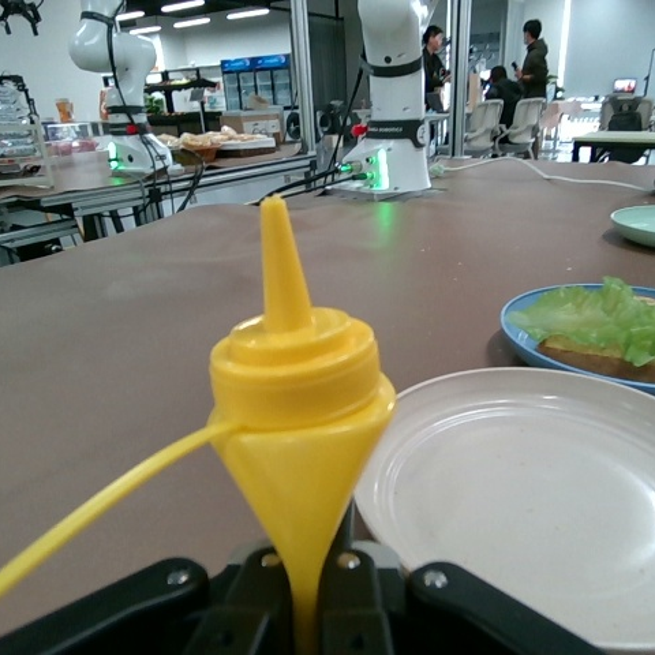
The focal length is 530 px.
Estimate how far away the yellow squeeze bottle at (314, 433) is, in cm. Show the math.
Actual span ≈ 3.4 cm
Edges: (215, 402), (370, 451)
Span in the image = √((370 − 215)² + (451 − 402)²) = 163 px
Distance = focal length × actual span / span in the image = 530 × 3.4 / 163 = 11.1 cm
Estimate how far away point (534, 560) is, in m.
0.23
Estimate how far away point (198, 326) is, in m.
0.50
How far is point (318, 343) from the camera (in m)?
0.11
